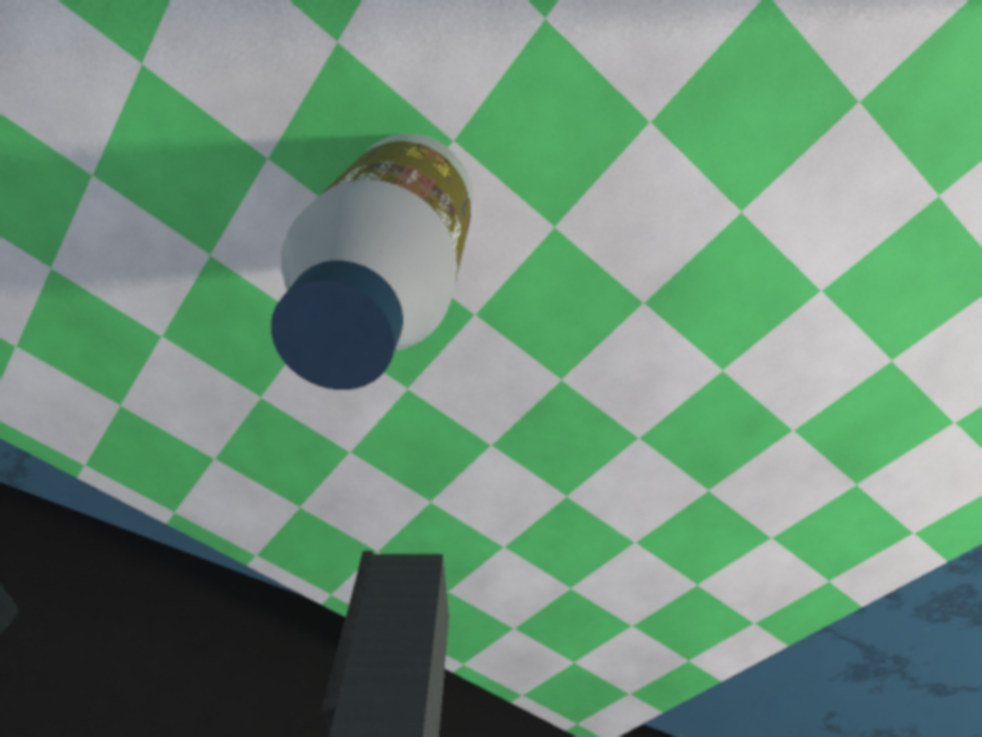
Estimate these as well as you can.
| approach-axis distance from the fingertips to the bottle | 8.2 centimeters. |
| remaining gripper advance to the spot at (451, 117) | 18.8 centimeters. |
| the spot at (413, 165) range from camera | 19.7 centimeters. |
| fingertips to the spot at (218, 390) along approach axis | 18.8 centimeters. |
